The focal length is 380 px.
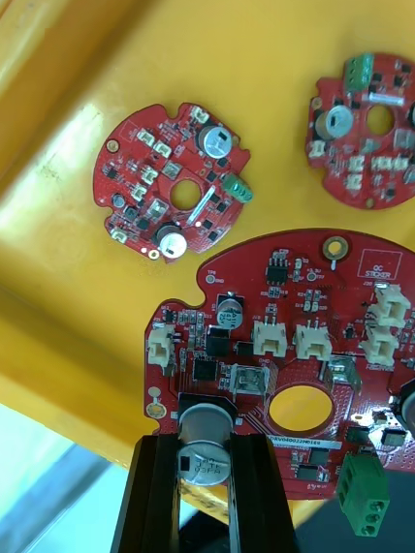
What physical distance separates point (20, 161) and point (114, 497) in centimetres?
27.1

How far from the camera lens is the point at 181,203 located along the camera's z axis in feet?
0.760

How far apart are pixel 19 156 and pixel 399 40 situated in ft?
0.754

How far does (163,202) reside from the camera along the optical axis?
0.739 ft

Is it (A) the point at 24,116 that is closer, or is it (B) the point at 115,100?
(A) the point at 24,116

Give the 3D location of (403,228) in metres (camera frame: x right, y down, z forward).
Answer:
(0.137, -0.034, 0.264)

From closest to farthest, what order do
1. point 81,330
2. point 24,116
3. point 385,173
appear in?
point 24,116
point 385,173
point 81,330

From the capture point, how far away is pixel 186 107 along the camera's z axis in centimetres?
20.4

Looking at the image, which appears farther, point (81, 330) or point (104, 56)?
point (81, 330)

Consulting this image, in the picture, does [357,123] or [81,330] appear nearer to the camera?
[357,123]

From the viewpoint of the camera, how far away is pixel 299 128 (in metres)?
0.228

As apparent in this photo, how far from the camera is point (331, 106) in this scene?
0.720 feet

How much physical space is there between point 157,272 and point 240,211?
6.7cm

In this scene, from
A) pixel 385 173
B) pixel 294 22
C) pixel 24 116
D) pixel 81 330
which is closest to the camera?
pixel 24 116

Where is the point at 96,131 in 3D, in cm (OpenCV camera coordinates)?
(-6.3, -8.3, 21.3)

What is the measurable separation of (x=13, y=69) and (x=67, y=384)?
0.534ft

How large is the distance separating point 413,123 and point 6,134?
229 millimetres

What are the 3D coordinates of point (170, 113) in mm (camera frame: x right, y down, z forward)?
(-21, -93, 215)

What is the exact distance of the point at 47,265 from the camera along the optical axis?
239 mm

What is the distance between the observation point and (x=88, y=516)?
32.1 cm

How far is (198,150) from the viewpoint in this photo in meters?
0.216

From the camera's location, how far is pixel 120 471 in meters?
0.306

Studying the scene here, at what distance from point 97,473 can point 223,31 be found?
12.70 inches
